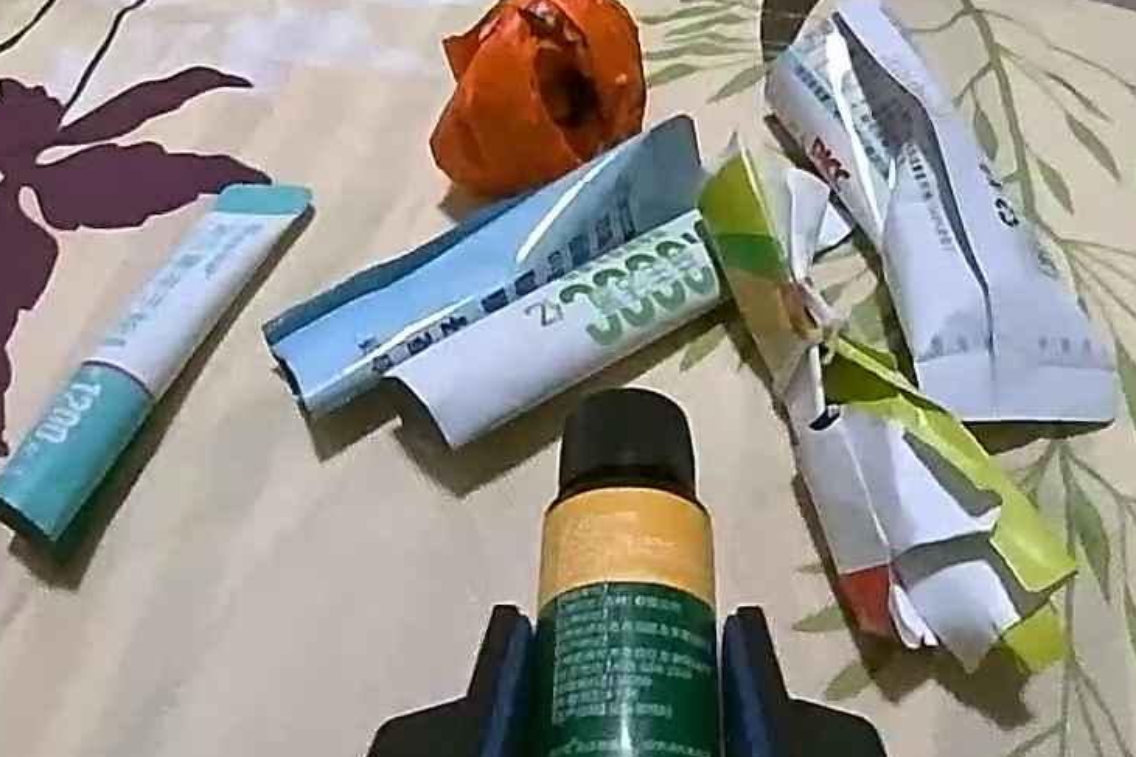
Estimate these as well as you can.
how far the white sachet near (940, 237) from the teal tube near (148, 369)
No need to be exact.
It comes to 14 cm.
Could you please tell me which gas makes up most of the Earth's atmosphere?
Nitrogen
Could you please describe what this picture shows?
A gripper holds a green and yellow container with a black cap above a patterned cloth scattered with packets, wrappers and a crumpled orange item.
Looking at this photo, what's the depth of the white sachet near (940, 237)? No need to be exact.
It's about 16 cm away.
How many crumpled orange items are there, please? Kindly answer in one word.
One
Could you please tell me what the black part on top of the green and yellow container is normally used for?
Closing the container
